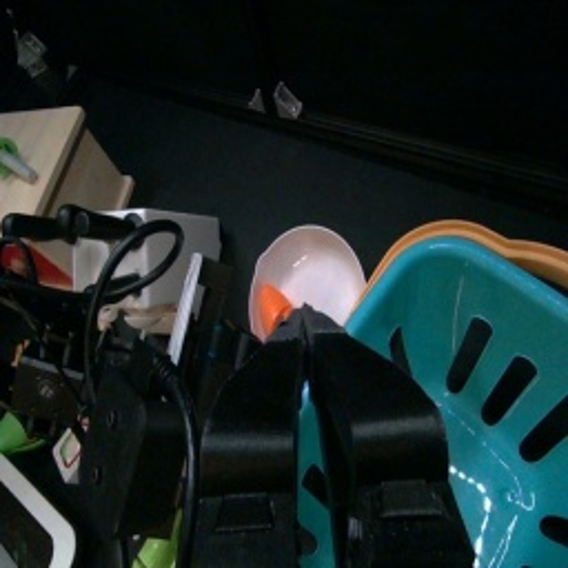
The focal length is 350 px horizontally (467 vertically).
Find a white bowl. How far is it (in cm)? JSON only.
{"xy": [309, 271], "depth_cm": 37.1}
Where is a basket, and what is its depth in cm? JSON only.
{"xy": [475, 333], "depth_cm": 25.4}
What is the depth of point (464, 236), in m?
0.22
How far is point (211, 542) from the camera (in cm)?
6.6
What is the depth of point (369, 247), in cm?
37.8
